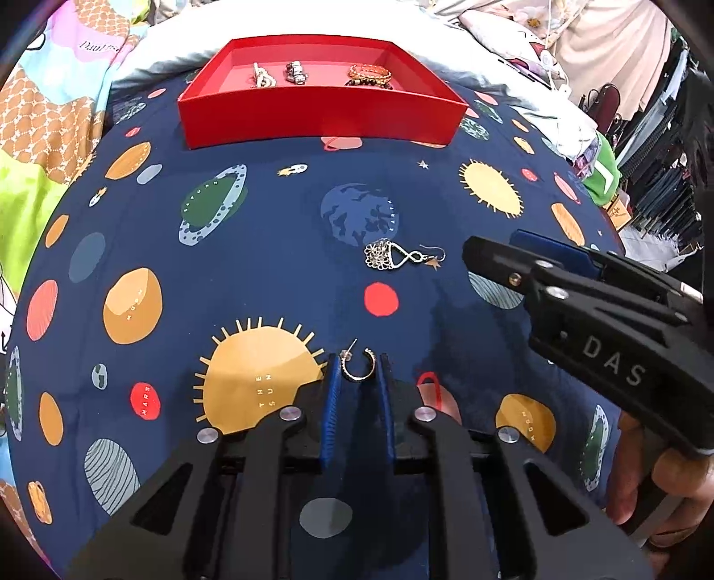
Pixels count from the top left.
Q: The red tray at (312, 117) is less than 40 cm from camera, true? Answer yes or no.
A: Yes
Q: I'd like to know which is nearer the camera: the surface at (439, 201) or the silver dangle earring at (401, 255).
A: silver dangle earring at (401, 255)
Q: Compute the depth of the surface at (282, 116) in camera coordinates. I need it in centimetres.
A: 17.6
Q: distance from camera to the surface at (522, 380), in centimetres?
A: 14.1
Q: Who's closer to the camera, the surface at (528, 144) or the surface at (197, 332)?
A: surface at (197, 332)
Q: Estimate, in the real 3D scene, the distance from the red tray at (312, 117) to the silver dangle earring at (401, 255). I need it in centimetres.
A: 13.2
